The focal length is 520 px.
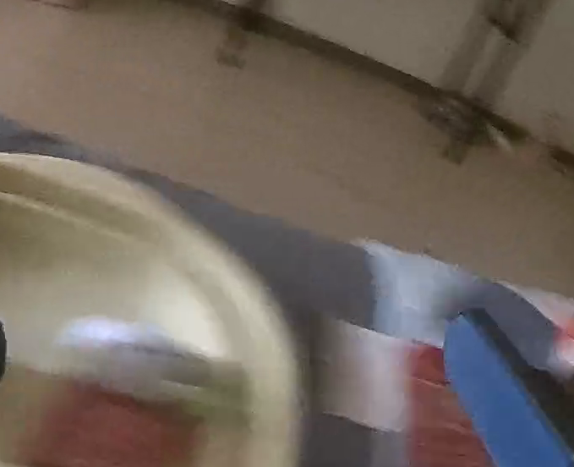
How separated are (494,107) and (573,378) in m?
1.971

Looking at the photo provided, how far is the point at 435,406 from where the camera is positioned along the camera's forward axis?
0.310 m

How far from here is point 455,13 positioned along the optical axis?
1.839 metres

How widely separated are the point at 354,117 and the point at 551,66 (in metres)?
0.990

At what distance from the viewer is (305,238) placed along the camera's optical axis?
1.194 ft

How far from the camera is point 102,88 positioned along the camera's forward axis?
1.263 meters

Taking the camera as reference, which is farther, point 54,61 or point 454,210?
point 454,210

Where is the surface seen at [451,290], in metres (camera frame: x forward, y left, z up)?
(0.382, -0.126, -0.046)

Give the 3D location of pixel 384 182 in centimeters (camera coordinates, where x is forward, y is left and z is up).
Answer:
(147.8, -28.4, 14.3)

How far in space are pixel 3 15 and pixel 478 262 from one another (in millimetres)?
1607

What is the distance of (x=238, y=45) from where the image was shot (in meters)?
1.760

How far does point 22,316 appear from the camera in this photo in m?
0.236

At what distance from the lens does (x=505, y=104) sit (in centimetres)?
205.7

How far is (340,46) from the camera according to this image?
198.2 cm

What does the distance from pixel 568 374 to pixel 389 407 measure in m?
0.159

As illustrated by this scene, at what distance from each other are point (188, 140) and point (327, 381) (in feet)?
3.440

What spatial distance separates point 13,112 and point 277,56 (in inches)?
40.99

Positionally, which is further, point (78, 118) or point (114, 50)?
point (114, 50)

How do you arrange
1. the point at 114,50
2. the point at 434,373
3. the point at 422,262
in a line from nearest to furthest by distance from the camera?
the point at 434,373
the point at 422,262
the point at 114,50

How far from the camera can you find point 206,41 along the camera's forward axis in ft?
5.538

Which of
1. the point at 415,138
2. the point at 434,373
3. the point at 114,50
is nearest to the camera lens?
the point at 434,373

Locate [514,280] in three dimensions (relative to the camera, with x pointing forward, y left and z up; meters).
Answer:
(1.393, -0.661, -0.153)

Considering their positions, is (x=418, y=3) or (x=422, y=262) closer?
(x=422, y=262)
